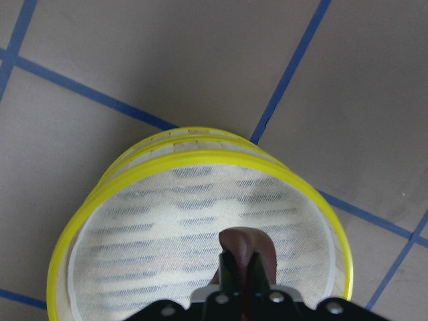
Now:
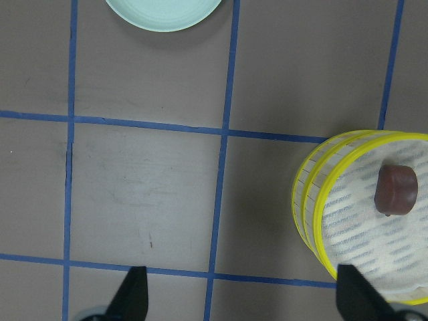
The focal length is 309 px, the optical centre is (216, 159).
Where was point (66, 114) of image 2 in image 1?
out of view
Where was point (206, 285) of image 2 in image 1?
out of view
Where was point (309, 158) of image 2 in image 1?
[134, 147]
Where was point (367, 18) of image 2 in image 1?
out of view
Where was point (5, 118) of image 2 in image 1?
out of view
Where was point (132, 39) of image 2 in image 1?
out of view
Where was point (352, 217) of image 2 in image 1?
[143, 261]
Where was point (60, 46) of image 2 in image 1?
out of view
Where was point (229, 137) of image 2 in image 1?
[14, 67]
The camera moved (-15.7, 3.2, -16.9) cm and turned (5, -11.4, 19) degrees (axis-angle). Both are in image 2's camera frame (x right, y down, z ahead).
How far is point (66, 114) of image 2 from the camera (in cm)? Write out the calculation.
Same point in image 1: out of view, so can't triangulate
Estimated depth ≈ 48.1 cm
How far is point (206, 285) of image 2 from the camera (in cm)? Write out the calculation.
Same point in image 1: out of view, so can't triangulate
Estimated depth ≈ 51.6 cm
